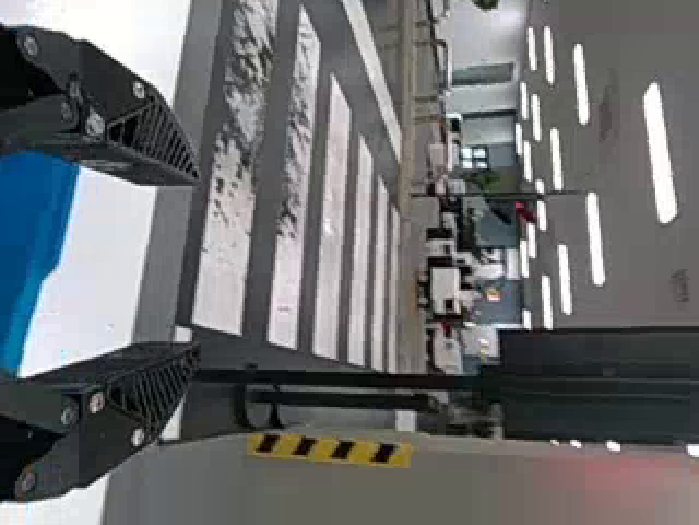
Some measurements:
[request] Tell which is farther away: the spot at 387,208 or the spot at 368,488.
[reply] The spot at 387,208
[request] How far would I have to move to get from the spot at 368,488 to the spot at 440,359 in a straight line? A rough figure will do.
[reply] About 7.2 m
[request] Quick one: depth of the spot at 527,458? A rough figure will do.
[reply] About 2.0 m
